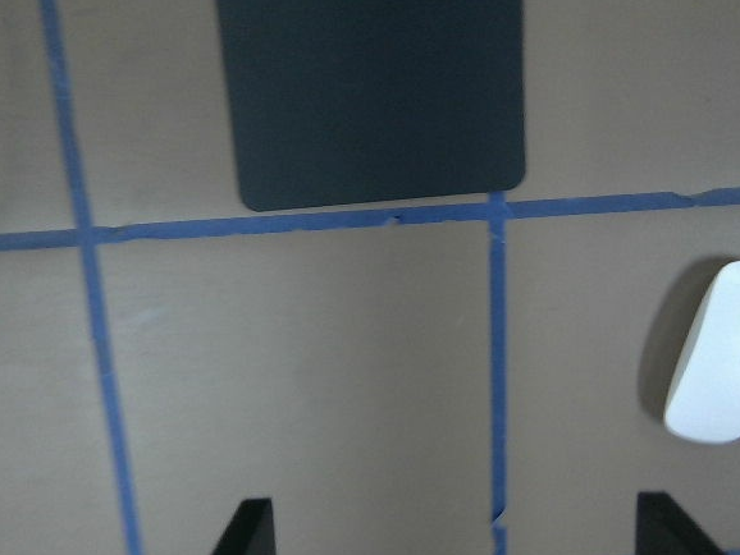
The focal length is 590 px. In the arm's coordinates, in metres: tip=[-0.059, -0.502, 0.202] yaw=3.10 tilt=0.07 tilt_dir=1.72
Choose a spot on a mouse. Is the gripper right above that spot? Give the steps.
Mouse: at (735, 352)
Going straight down, the gripper lands at: (424, 337)
Offset right in the image ≈ 0.179 m
Offset up in the image ≈ -0.007 m
Image right, in the arm's axes = (cos(yaw), sin(yaw)) = (cos(3.10), sin(3.10)) = (-0.999, 0.042)
Image up, in the arm's axes = (-sin(yaw), cos(yaw)) = (-0.042, -0.999)
Move = offset right × image right + offset up × image up = 0.179 × (-0.999, 0.042) + (-0.007) × (-0.042, -0.999) = (-0.179, 0.015) m
Target = tip + move = (-0.059, -0.502) + (-0.179, 0.015) = (-0.238, -0.487) m
Distance to move = √((-0.179)² + 0.015²) = 0.180 m
Lined up (within 0.02 m)? 0.180 ≥ 0.02, so no
